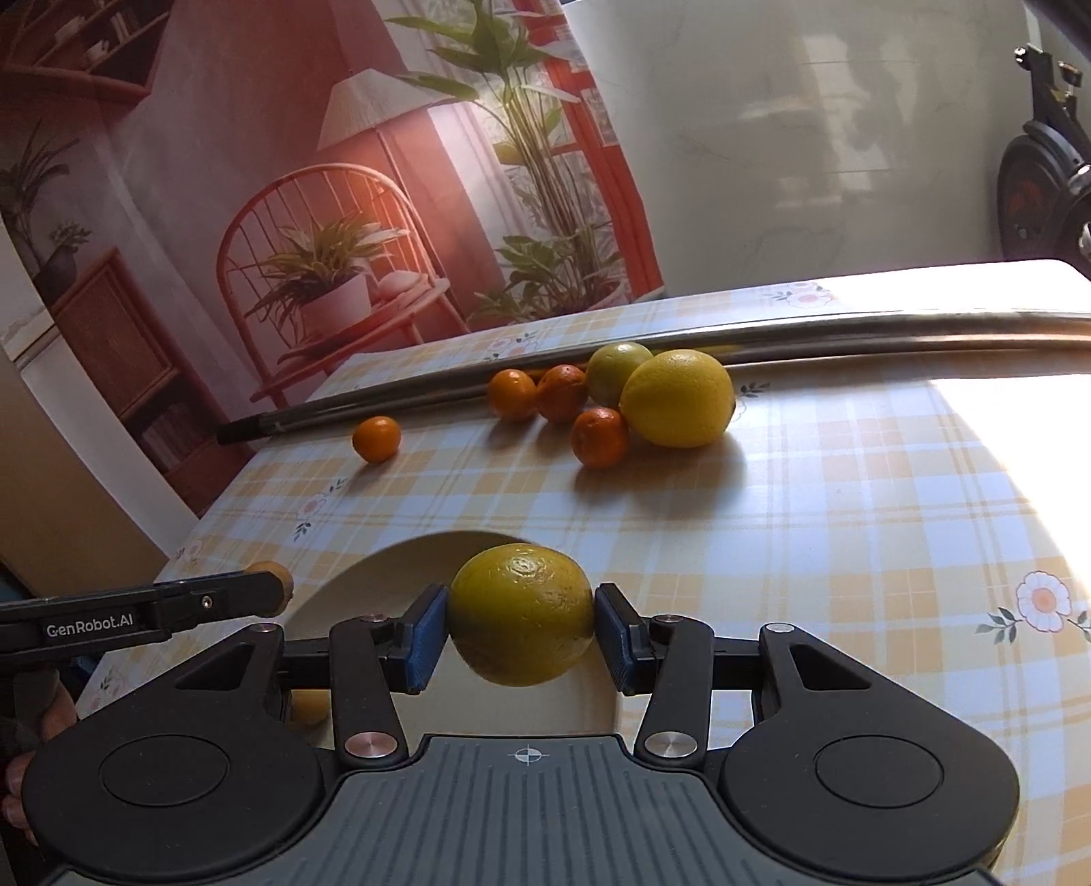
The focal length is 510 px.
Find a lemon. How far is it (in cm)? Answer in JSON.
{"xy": [520, 613], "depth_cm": 12.6}
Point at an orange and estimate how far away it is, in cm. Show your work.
Pixel: (600, 432)
Edges: (600, 407), (600, 469)
Apparent size = 469 - 407 = 62 px
Real size ≈ 3.5 cm
Depth = focal length * real size / apparent size = 510 * 3.5 / 62 = 28.8 cm
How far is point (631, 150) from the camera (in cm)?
110.0
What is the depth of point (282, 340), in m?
0.909
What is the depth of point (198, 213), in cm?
71.9
